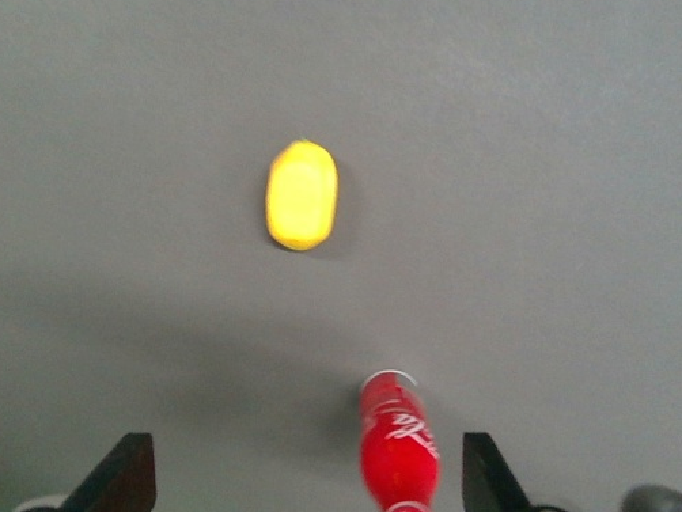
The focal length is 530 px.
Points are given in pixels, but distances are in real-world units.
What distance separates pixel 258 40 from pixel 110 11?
0.380ft

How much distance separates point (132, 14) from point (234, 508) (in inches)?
16.54

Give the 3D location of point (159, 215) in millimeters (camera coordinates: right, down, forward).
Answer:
(-147, -33, 422)

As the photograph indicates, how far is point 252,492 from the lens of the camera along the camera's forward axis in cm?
45.7

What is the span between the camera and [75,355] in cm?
43.9

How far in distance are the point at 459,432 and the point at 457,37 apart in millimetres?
323

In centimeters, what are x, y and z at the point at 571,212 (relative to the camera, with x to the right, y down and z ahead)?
(18.5, -3.5, 42.1)

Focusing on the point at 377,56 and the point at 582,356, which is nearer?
the point at 377,56

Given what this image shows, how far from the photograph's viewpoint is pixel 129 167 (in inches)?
16.38

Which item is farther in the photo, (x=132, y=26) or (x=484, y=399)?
(x=484, y=399)

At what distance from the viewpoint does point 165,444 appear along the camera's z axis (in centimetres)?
45.1

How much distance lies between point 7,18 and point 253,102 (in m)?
0.200

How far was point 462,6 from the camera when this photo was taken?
399mm

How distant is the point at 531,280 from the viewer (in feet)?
1.408

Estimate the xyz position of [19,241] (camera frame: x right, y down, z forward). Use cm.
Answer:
(-26.5, -1.2, 42.5)

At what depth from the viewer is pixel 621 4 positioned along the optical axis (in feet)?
1.306

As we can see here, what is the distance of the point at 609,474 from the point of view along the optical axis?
45.4 centimetres

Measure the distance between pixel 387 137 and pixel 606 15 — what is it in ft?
0.620

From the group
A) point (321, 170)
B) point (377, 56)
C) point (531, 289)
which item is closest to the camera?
point (321, 170)

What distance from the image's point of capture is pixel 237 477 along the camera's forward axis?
0.455m

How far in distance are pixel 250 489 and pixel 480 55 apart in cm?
41.0

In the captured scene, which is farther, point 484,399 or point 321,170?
point 484,399

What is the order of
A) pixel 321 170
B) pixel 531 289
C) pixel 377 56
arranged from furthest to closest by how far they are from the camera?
pixel 531 289 → pixel 377 56 → pixel 321 170
